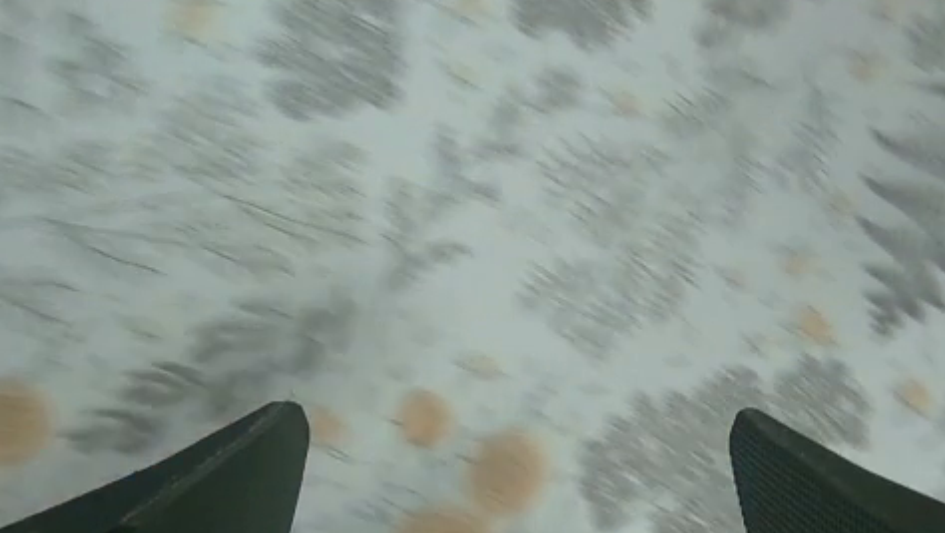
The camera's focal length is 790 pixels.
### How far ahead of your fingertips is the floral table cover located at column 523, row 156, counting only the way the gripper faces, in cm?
Around 16.0 cm to go.

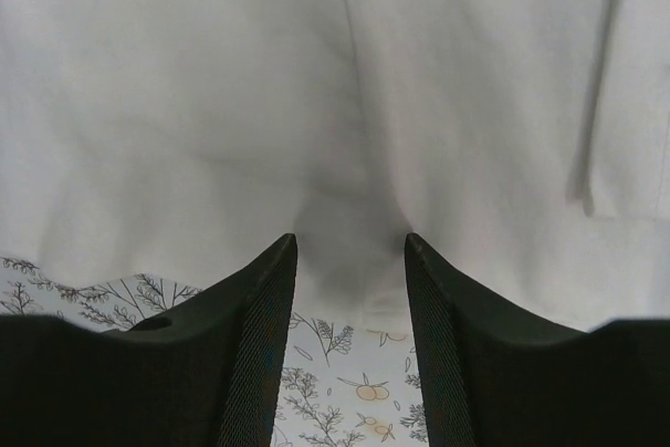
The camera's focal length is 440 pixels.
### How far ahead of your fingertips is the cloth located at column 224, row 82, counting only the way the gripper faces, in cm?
Around 2.6 cm to go.

